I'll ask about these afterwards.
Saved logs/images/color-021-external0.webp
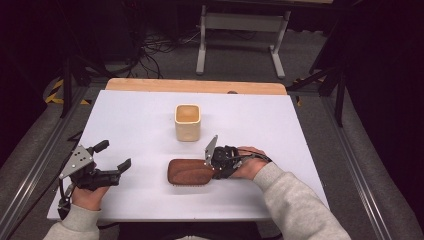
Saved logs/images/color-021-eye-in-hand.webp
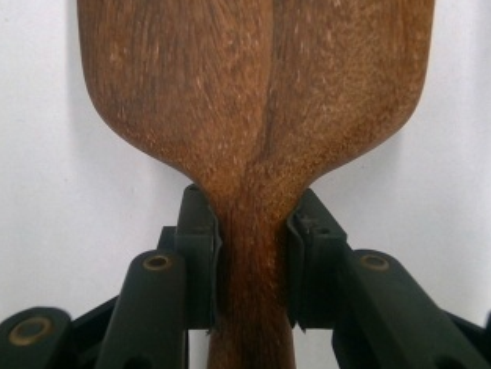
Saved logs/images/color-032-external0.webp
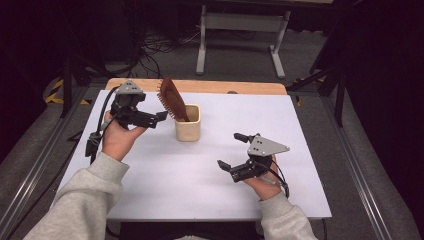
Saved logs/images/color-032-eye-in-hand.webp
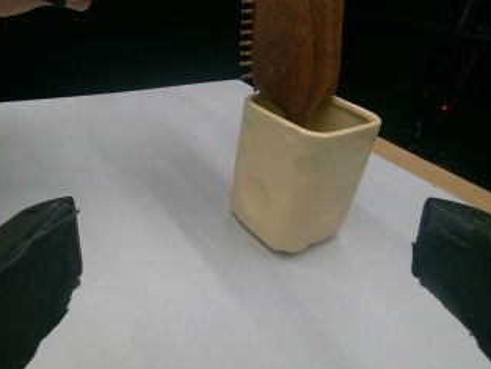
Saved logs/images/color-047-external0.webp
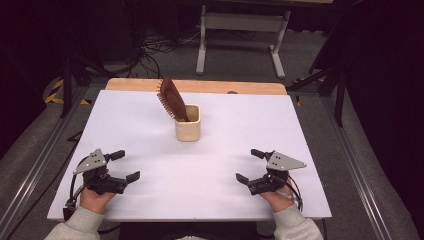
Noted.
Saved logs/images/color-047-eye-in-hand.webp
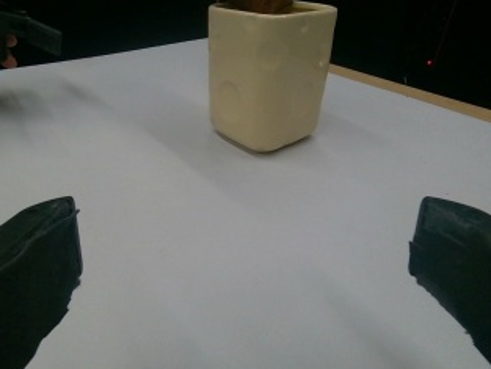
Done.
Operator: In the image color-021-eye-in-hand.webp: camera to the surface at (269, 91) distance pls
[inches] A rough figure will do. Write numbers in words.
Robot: three inches
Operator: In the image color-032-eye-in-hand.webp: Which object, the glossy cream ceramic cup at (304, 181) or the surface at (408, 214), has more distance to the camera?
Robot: the surface at (408, 214)
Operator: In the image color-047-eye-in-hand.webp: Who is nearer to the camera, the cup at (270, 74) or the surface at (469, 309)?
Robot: the surface at (469, 309)
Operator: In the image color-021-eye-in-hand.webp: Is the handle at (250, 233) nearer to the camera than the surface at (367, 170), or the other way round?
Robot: the handle at (250, 233)
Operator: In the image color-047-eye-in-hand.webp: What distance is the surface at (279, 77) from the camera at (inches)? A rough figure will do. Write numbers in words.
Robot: ten inches
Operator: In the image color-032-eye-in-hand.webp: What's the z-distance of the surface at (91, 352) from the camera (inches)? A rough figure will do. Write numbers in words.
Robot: seven inches
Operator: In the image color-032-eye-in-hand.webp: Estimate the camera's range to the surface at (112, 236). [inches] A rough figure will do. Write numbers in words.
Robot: ten inches
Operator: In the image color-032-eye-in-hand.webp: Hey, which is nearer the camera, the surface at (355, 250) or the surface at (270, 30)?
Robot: the surface at (270, 30)
